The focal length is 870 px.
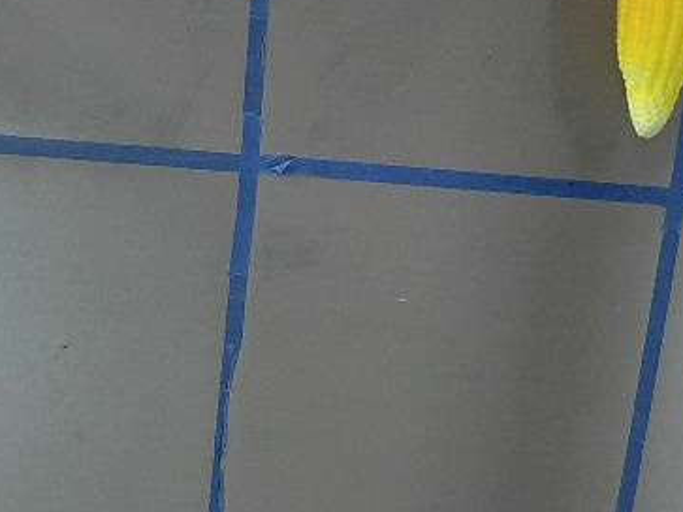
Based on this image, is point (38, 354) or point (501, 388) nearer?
point (38, 354)

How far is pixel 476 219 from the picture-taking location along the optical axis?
1.604 ft

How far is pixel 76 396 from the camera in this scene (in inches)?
18.91

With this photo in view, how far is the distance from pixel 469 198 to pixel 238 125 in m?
0.133

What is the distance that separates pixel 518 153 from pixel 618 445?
0.182 metres

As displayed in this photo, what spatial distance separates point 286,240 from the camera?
478 mm

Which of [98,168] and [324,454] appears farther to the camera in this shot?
[324,454]

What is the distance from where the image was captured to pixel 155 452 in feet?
1.614

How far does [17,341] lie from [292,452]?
0.167 meters

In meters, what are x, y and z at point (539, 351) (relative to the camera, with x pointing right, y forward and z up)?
(0.111, 0.508, -0.054)

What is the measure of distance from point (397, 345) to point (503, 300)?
0.210 feet

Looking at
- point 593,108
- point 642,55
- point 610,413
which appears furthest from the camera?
point 610,413

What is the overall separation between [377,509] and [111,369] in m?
0.174

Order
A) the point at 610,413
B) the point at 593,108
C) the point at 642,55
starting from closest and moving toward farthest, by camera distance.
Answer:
the point at 642,55 < the point at 593,108 < the point at 610,413

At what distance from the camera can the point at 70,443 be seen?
485mm

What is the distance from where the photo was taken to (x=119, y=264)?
0.469 m

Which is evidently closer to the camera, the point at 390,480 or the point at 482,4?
the point at 482,4

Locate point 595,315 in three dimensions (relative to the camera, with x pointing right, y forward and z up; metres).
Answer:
(0.142, 0.508, -0.033)

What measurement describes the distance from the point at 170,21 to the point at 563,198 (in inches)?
9.19

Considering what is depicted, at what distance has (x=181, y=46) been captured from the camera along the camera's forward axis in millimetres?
451

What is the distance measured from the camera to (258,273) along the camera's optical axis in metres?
0.480

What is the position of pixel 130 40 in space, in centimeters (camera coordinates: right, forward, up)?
(-11.0, 44.8, 11.3)

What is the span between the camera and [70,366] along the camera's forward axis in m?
0.477
